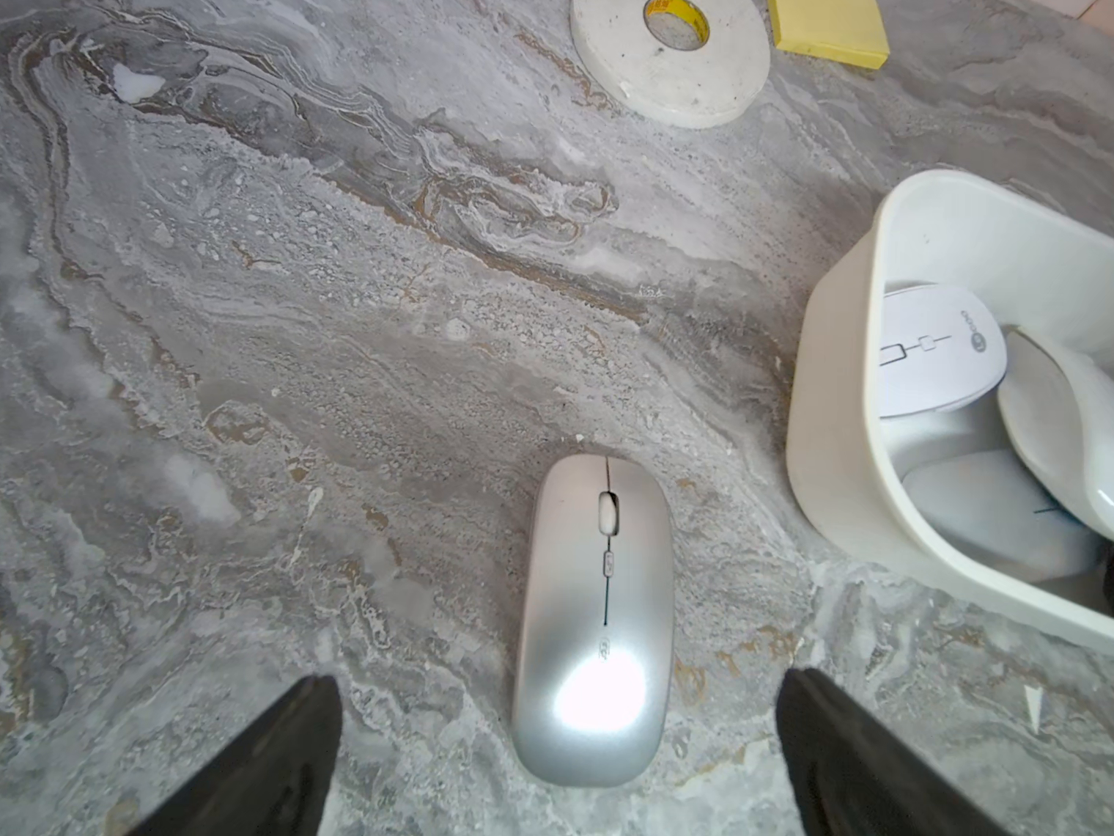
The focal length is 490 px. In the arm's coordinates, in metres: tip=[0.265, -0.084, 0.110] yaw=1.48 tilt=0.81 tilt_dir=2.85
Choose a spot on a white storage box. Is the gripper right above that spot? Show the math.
White storage box: pixel (837, 416)
Going straight down, the gripper lands at: (513, 643)
Gap right in the picture ≈ 0.119 m
Gap up in the picture ≈ 0.074 m
Picture right, in the arm's axes = (cos(yaw), sin(yaw)) = (cos(1.48), sin(1.48)) = (0.091, 0.996)
Picture up, in the arm's axes = (-sin(yaw), cos(yaw)) = (-0.996, 0.091)
Move = gap right × picture right + gap up × picture up = 0.119 × (0.091, 0.996) + 0.074 × (-0.996, 0.091) = (-0.063, 0.125) m
Target = tip + move = (0.265, -0.084) + (-0.063, 0.125) = (0.202, 0.041) m
Length of the move = √((-0.063)² + 0.125²) = 0.140 m
Lined up (within 0.02 m)? 0.140 ≥ 0.02, so no
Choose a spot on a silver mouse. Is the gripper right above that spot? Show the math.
Silver mouse: pixel (595, 614)
Going straight down, the gripper lands at: (513, 643)
Gap right in the picture ≈ 0.027 m
Gap up in the picture ≈ 0.009 m
Picture right, in the arm's axes = (cos(yaw), sin(yaw)) = (cos(1.48), sin(1.48)) = (0.091, 0.996)
Picture up, in the arm's axes = (-sin(yaw), cos(yaw)) = (-0.996, 0.091)
Move = gap right × picture right + gap up × picture up = 0.027 × (0.091, 0.996) + 0.009 × (-0.996, 0.091) = (-0.007, 0.028) m
Target = tip + move = (0.265, -0.084) + (-0.007, 0.028) = (0.258, -0.056) m
Length of the move = √((-0.007)² + 0.028²) = 0.029 m
Lined up (within 0.02 m)? 0.029 ≥ 0.02, so no
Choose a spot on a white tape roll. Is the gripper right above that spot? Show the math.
White tape roll: pixel (613, 52)
Going straight down, the gripper lands at: (513, 643)
Gap right in the picture ≈ 0.049 m
Gap up in the picture ≈ 0.278 m
Picture right, in the arm's axes = (cos(yaw), sin(yaw)) = (cos(1.48), sin(1.48)) = (0.091, 0.996)
Picture up, in the arm's axes = (-sin(yaw), cos(yaw)) = (-0.996, 0.091)
Move = gap right × picture right + gap up × picture up = 0.049 × (0.091, 0.996) + 0.278 × (-0.996, 0.091) = (-0.272, 0.074) m
Target = tip + move = (0.265, -0.084) + (-0.272, 0.074) = (-0.007, -0.010) m
Length of the move = √((-0.272)² + 0.074²) = 0.282 m
Lined up (within 0.02 m)? 0.282 ≥ 0.02, so no
